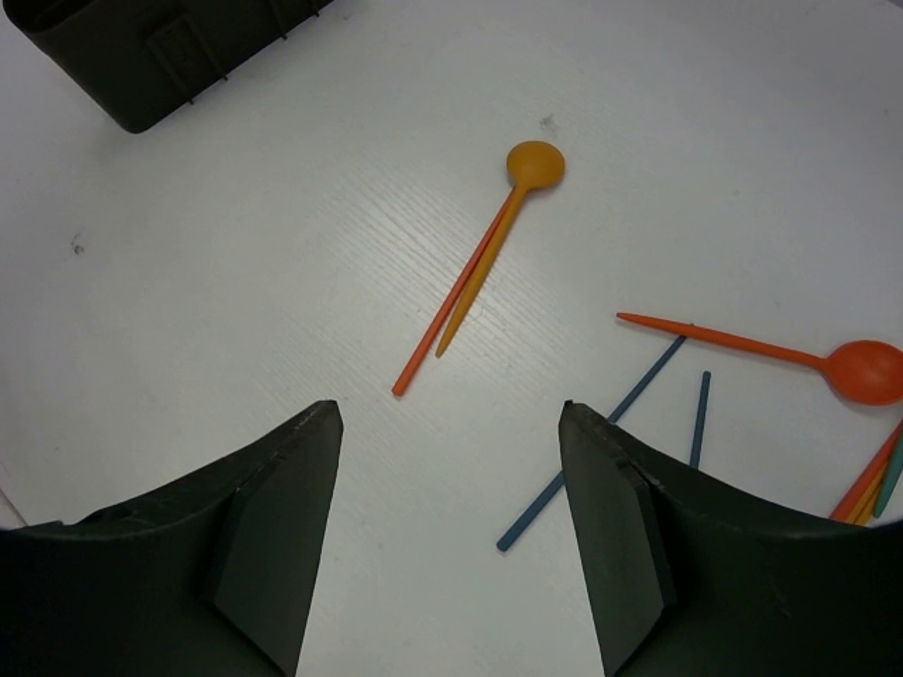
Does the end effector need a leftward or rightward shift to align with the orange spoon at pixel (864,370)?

From what I can see, right.

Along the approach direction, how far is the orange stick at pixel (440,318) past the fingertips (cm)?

Close to 16.6 cm.

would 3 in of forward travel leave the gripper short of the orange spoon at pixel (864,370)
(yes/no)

Yes.

